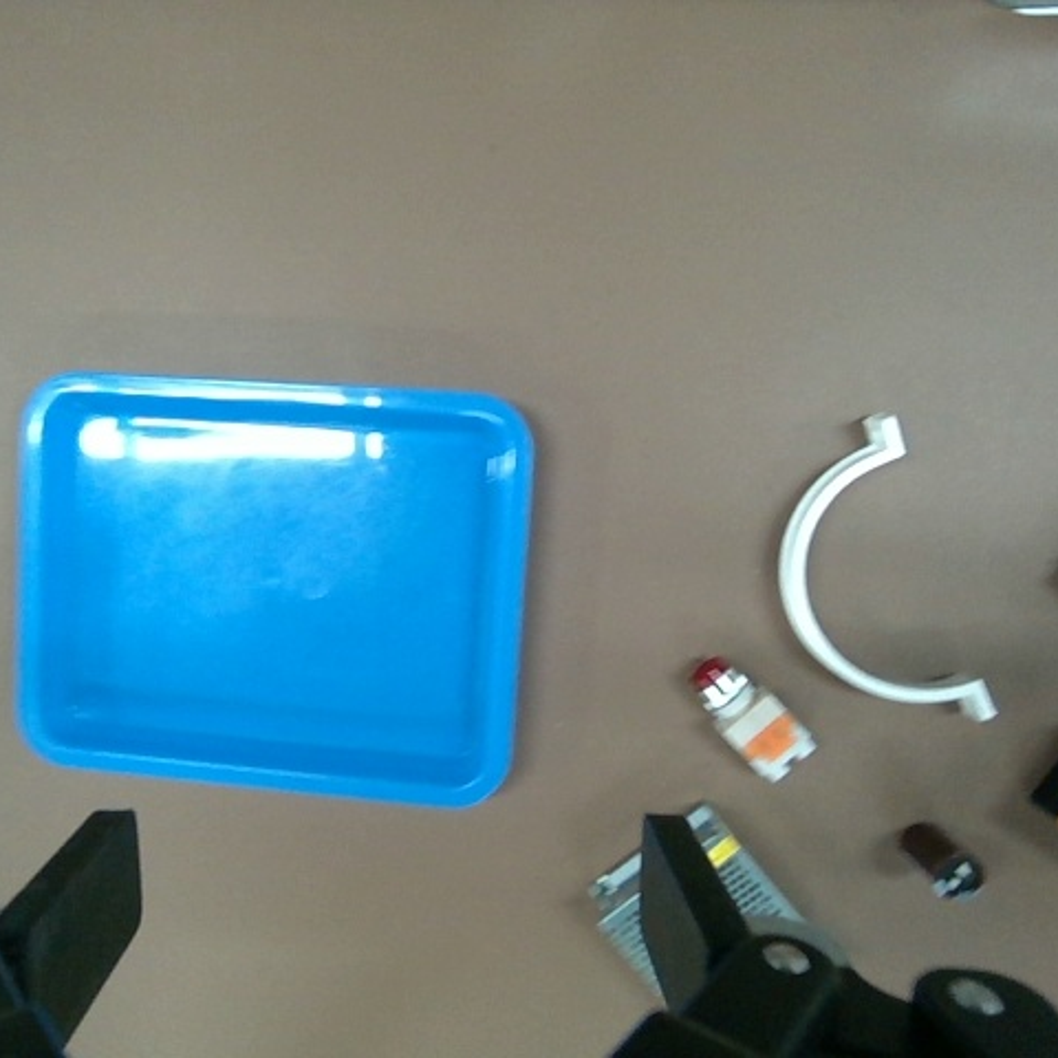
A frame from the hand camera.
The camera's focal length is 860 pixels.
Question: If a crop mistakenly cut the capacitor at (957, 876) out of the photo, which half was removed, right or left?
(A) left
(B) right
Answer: (B)

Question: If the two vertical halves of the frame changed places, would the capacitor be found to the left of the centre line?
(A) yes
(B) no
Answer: (A)

